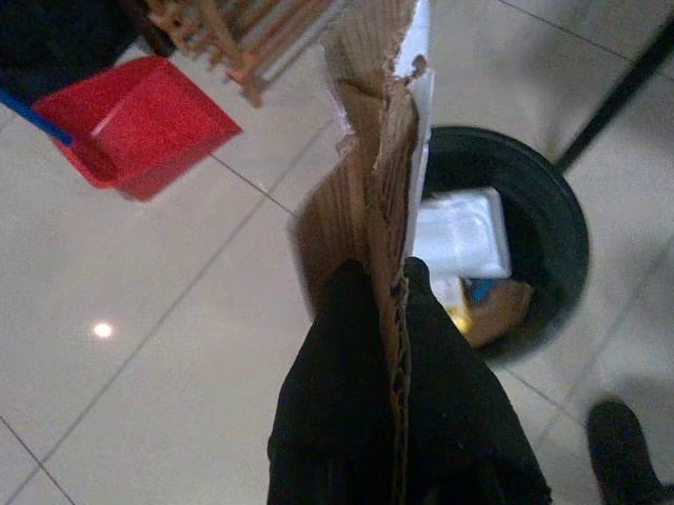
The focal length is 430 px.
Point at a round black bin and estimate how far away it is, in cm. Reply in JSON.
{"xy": [546, 226], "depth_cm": 45.4}
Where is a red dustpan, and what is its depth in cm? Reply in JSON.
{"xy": [174, 128], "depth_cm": 78.5}
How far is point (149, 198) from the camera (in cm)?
76.5
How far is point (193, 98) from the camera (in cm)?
79.3
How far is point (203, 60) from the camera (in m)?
0.82
